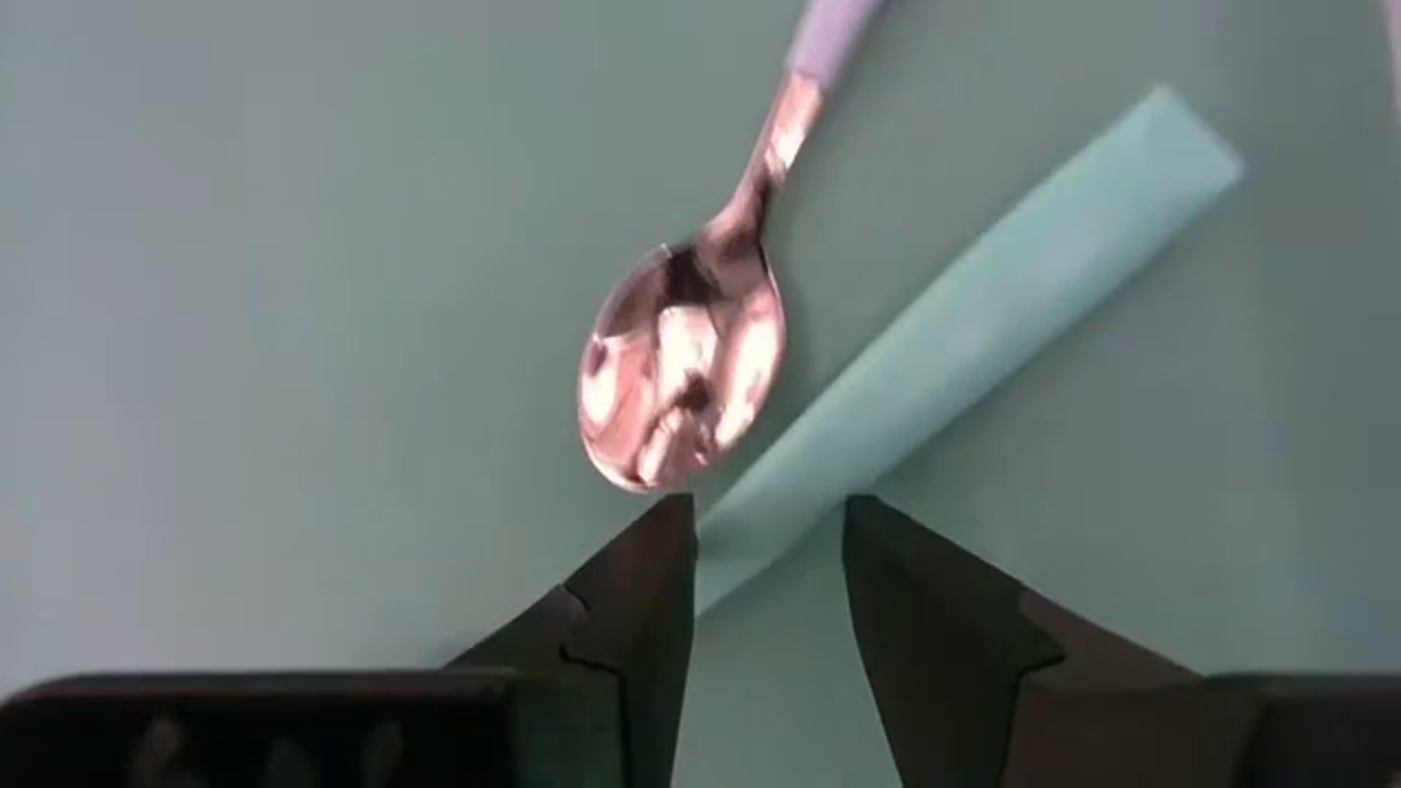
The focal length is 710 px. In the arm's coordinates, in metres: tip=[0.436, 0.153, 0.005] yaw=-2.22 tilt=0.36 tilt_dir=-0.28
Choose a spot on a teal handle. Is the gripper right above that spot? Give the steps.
Teal handle: at (1121, 198)
Where the gripper would land: (773, 521)
Offset right in the image: about 0.049 m
Offset up in the image: about 0.047 m
Image right, in the arm's axes = (cos(yaw), sin(yaw)) = (cos(-2.22), sin(-2.22)) = (-0.605, -0.797)
Image up, in the arm's axes = (-sin(yaw), cos(yaw)) = (0.797, -0.605)
Move = offset right * image right + offset up * image up = 0.049 * (-0.605, -0.797) + 0.047 * (0.797, -0.605) = (0.008, -0.067) m
New position = tip + move = (0.436, 0.153) + (0.008, -0.067) = (0.444, 0.086) m
Length of the move = sqrt(0.008^2 + (-0.067)^2) = 0.067 m
Lined up (within 0.02 m)? 0.067 >= 0.02, so no
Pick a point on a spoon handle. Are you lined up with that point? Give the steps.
Spoon handle: at (819, 62)
Where the gripper would land: (773, 521)
Offset right in the image: about 0.008 m
Offset up in the image: about 0.071 m
Image right, in the arm's axes = (cos(yaw), sin(yaw)) = (cos(-2.22), sin(-2.22)) = (-0.605, -0.797)
Image up, in the arm's axes = (-sin(yaw), cos(yaw)) = (0.797, -0.605)
Move = offset right * image right + offset up * image up = 0.008 * (-0.605, -0.797) + 0.071 * (0.797, -0.605) = (0.052, -0.049) m
New position = tip + move = (0.436, 0.153) + (0.052, -0.049) = (0.488, 0.104) m
Length of the move = sqrt(0.052^2 + (-0.049)^2) = 0.071 m
Lined up (within 0.02 m)? 0.071 >= 0.02, so no
